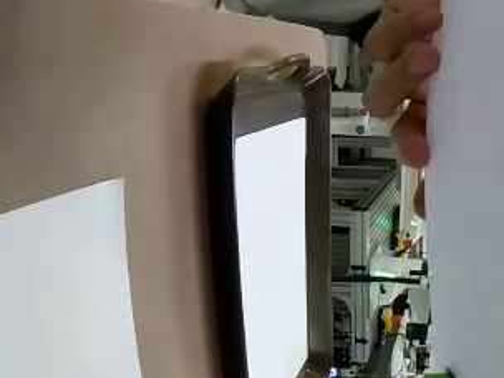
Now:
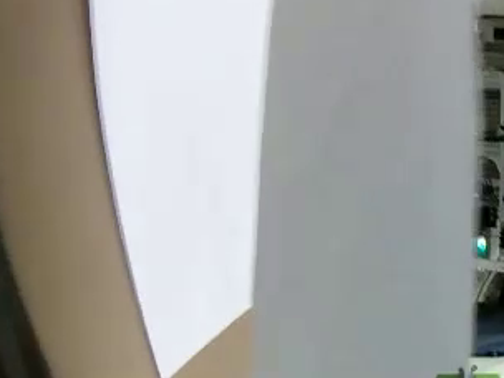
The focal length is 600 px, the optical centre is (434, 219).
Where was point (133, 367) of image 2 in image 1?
out of view
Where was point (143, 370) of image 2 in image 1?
out of view
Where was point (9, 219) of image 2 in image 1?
out of view
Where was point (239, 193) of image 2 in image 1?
out of view
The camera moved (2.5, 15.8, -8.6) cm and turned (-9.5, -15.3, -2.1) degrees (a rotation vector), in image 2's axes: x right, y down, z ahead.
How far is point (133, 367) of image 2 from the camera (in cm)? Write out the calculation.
Same point in image 1: out of view, so can't triangulate
Depth ≈ 32.7 cm
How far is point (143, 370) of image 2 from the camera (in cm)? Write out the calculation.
Same point in image 1: out of view, so can't triangulate
Depth ≈ 33.6 cm
